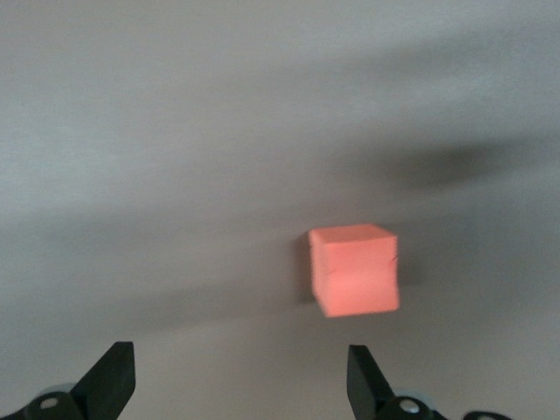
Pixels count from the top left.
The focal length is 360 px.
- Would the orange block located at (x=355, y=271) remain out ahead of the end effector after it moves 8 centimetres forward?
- yes
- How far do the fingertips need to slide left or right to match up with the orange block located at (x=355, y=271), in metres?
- right: 0.082 metres
